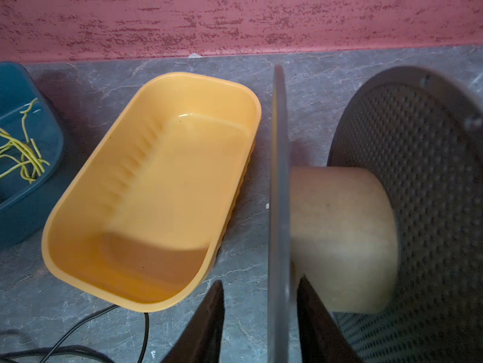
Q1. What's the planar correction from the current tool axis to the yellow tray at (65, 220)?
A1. Move 18.6 cm to the left and 3.9 cm down.

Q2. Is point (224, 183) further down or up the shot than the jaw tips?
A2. In the shot, point (224, 183) appears further up.

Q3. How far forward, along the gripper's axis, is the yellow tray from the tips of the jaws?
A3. I'd say 10.0 cm.

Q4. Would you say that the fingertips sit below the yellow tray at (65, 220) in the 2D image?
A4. Yes.

